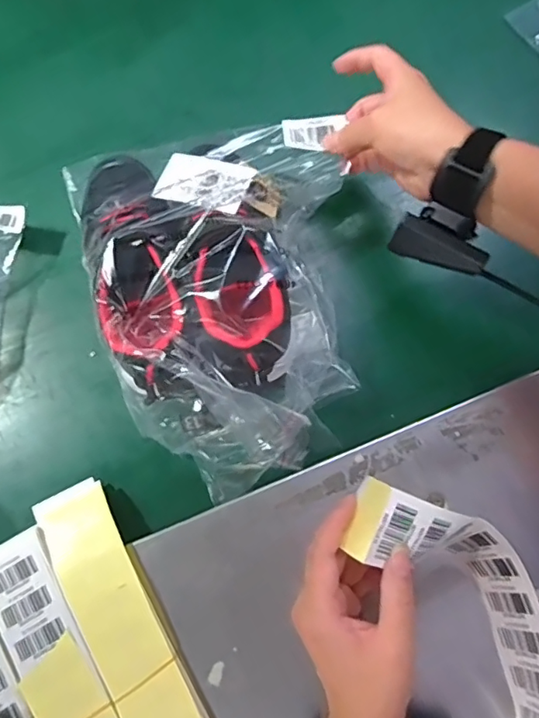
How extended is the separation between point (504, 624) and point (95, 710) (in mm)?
294

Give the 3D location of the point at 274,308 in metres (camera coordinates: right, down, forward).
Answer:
(0.004, -0.039, 0.418)

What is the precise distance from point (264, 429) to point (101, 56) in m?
0.440

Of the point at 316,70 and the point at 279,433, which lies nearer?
the point at 279,433

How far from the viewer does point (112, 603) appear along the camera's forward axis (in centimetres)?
38.6

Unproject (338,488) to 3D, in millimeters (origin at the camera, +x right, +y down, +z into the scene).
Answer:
(54, 101, 419)

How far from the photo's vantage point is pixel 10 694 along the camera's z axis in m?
0.380

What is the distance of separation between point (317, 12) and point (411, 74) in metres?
0.220

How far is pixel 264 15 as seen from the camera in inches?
22.32

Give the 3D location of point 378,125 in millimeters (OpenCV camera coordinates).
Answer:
(81, -173, 409)

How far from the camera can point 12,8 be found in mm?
568

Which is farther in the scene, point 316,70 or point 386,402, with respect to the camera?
point 316,70

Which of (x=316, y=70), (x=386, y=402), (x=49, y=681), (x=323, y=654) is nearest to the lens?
(x=323, y=654)

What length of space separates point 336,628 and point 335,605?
0.013 metres

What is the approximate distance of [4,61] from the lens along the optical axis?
1.816ft

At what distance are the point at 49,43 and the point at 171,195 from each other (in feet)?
0.877

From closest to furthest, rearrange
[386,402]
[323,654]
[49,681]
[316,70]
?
[323,654]
[49,681]
[386,402]
[316,70]

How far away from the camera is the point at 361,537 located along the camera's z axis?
34.3 cm

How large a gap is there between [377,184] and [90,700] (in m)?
0.501

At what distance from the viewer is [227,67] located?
0.561 metres

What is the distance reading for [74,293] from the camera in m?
0.488

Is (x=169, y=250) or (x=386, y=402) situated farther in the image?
(x=386, y=402)

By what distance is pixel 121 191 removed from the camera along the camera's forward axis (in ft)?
1.532
